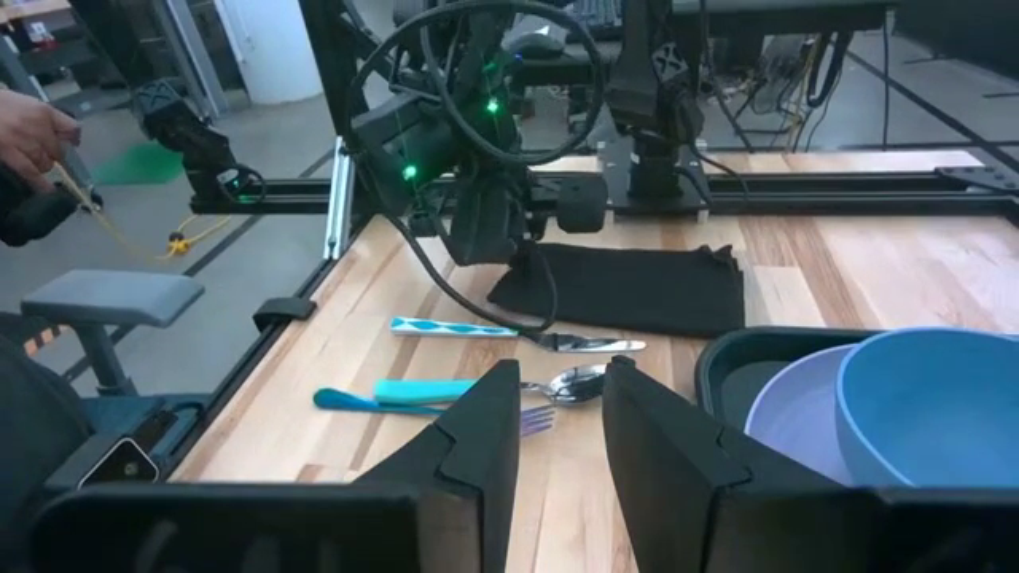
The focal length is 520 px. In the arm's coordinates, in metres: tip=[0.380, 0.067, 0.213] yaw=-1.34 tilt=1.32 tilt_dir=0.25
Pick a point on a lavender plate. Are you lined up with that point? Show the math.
Lavender plate: pixel (790, 420)
Spot straight below the gripper: below the picture
Gap right in the picture ≈ 0.163 m
Gap up in the picture ≈ 0.154 m
Picture right, in the arm's axes = (cos(yaw), sin(yaw)) = (cos(-1.34), sin(-1.34)) = (0.229, -0.973)
Picture up, in the arm's axes = (-sin(yaw), cos(yaw)) = (0.973, 0.229)
Move = gap right × picture right + gap up × picture up = 0.163 × (0.229, -0.973) + 0.154 × (0.973, 0.229) = (0.187, -0.123) m
New position = tip + move = (0.380, 0.067) + (0.187, -0.123) = (0.567, -0.056) m
Distance to move = √(0.187² + (-0.123)²) = 0.224 m
Lined up (within 0.02 m)? 0.224 ≥ 0.02, so no
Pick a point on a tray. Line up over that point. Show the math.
Tray: pixel (755, 350)
Spot straight below the gripper: below the picture
Gap right in the picture ≈ 0.171 m
Gap up in the picture ≈ 0.233 m
Picture right, in the arm's axes = (cos(yaw), sin(yaw)) = (cos(-1.34), sin(-1.34)) = (0.229, -0.973)
Picture up, in the arm's axes = (-sin(yaw), cos(yaw)) = (0.973, 0.229)
Move = gap right × picture right + gap up × picture up = 0.171 × (0.229, -0.973) + 0.233 × (0.973, 0.229) = (0.266, -0.113) m
New position = tip + move = (0.380, 0.067) + (0.266, -0.113) = (0.646, -0.046) m
Distance to move = √(0.266² + (-0.113)²) = 0.289 m
Already lined up (within 0.02 m)? 0.289 ≥ 0.02, so no
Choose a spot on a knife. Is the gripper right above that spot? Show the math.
Knife: pixel (422, 327)
Spot straight below the gripper: below the picture
Gap right in the picture ≈ -0.108 m
Gap up in the picture ≈ 0.296 m
Picture right, in the arm's axes = (cos(yaw), sin(yaw)) = (cos(-1.34), sin(-1.34)) = (0.229, -0.973)
Picture up, in the arm's axes = (-sin(yaw), cos(yaw)) = (0.973, 0.229)
Move = gap right × picture right + gap up × picture up = -0.108 × (0.229, -0.973) + 0.296 × (0.973, 0.229) = (0.263, 0.173) m
New position = tip + move = (0.380, 0.067) + (0.263, 0.173) = (0.643, 0.240) m
Distance to move = √(0.263² + 0.173²) = 0.315 m
Lined up (within 0.02 m)? 0.315 ≥ 0.02, so no
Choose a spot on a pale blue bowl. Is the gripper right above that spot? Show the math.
Pale blue bowl: pixel (929, 379)
Spot straight below the gripper: below the picture
Gap right in the picture ≈ 0.241 m
Gap up in the picture ≈ 0.154 m
Picture right, in the arm's axes = (cos(yaw), sin(yaw)) = (cos(-1.34), sin(-1.34)) = (0.229, -0.973)
Picture up, in the arm's axes = (-sin(yaw), cos(yaw)) = (0.973, 0.229)
Move = gap right × picture right + gap up × picture up = 0.241 × (0.229, -0.973) + 0.154 × (0.973, 0.229) = (0.205, -0.199) m
New position = tip + move = (0.380, 0.067) + (0.205, -0.199) = (0.585, -0.132) m
Distance to move = √(0.205² + (-0.199)²) = 0.286 m
Lined up (within 0.02 m)? 0.286 ≥ 0.02, so no
